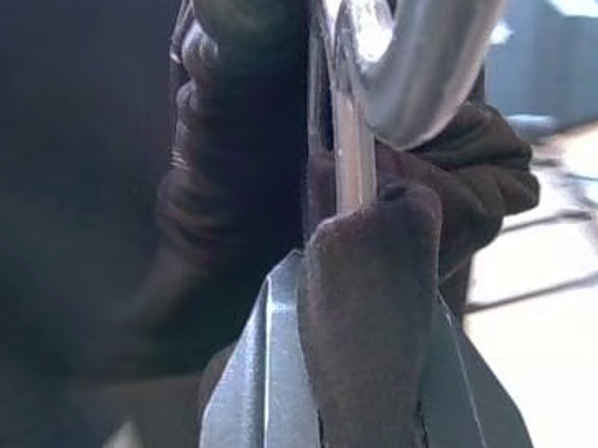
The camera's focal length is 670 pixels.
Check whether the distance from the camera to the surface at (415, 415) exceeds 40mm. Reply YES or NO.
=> YES
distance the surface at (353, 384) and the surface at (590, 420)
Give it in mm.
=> approx. 877mm
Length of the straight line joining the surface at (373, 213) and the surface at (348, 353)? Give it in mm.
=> approx. 16mm
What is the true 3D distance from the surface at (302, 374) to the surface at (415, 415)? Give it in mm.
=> approx. 13mm
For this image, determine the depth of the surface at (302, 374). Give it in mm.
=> approx. 75mm
